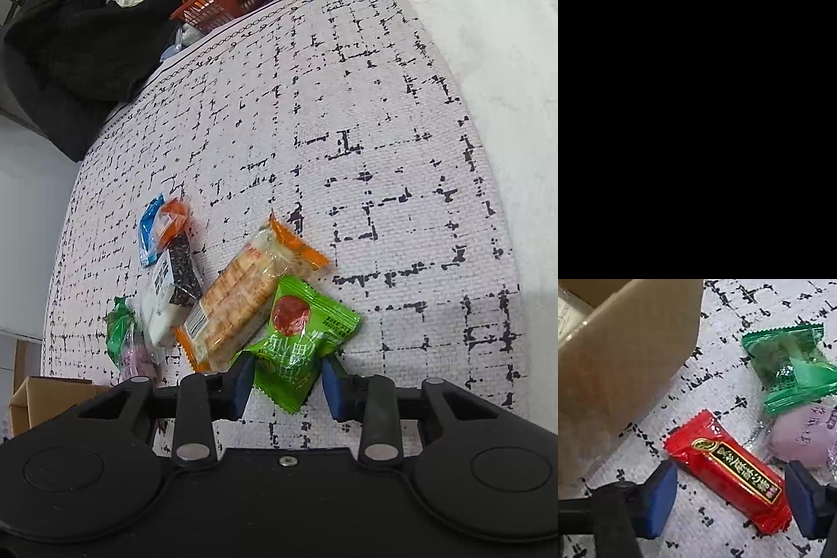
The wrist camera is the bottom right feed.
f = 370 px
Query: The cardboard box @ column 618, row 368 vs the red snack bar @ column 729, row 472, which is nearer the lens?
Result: The cardboard box.
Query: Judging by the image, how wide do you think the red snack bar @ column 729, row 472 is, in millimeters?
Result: 25 mm.
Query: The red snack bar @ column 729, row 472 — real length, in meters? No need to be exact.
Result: 0.07 m.
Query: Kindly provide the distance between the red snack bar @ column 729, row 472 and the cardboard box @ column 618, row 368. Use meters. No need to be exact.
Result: 0.07 m.
